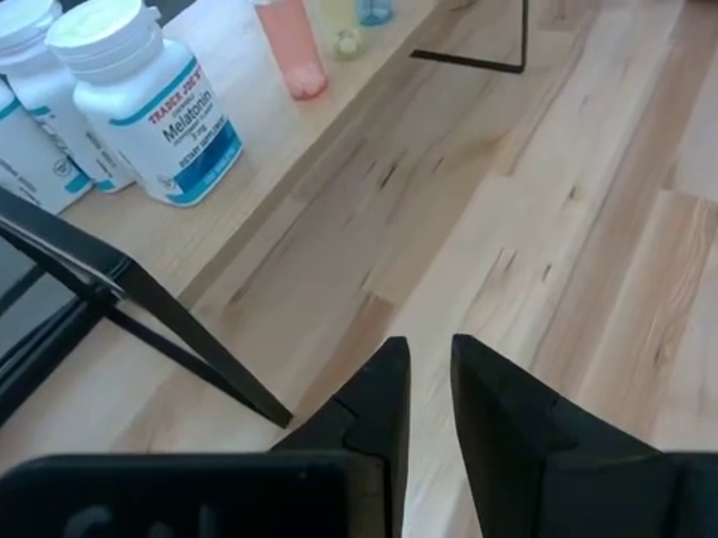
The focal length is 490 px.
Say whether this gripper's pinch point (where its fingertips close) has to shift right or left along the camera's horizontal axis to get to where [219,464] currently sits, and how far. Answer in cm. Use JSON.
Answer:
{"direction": "left", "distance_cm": 2.6}

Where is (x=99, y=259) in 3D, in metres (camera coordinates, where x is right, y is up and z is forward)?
(-0.099, 0.004, 0.189)

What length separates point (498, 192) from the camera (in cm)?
39.7

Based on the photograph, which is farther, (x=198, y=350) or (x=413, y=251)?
(x=413, y=251)

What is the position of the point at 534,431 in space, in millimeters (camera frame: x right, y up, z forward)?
(23, -22, 63)

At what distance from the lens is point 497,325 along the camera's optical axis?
1.082ft

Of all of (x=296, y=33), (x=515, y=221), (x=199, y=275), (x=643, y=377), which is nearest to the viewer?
(x=199, y=275)

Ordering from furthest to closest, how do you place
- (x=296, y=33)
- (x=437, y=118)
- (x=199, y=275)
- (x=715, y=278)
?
(x=437, y=118) > (x=715, y=278) > (x=296, y=33) > (x=199, y=275)

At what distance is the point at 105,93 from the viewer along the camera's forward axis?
0.21 meters

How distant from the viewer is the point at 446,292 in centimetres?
35.4

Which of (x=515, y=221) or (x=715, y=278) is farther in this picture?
(x=515, y=221)

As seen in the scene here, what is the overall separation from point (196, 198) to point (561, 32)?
449 mm

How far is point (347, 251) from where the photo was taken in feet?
1.30

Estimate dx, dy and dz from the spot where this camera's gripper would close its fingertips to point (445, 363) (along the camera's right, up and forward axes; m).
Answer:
(0.042, -0.044, 0.214)

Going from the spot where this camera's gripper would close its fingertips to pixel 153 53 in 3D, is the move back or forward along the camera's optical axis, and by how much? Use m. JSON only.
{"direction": "forward", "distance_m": 0.109}

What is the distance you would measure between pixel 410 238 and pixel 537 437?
0.33m

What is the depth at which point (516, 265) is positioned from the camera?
0.35 m

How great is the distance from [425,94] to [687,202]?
261 millimetres

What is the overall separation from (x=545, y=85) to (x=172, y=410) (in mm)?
432

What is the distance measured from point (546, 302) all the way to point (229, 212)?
0.22 metres

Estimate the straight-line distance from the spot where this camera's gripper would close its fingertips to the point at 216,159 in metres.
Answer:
0.18

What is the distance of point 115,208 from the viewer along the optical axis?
0.843 ft

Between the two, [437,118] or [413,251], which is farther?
[437,118]

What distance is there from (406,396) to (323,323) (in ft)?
0.94

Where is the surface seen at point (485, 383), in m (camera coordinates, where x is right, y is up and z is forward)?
(0.021, -0.019, 0.079)

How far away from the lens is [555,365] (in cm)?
30.5

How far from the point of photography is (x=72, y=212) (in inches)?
10.33
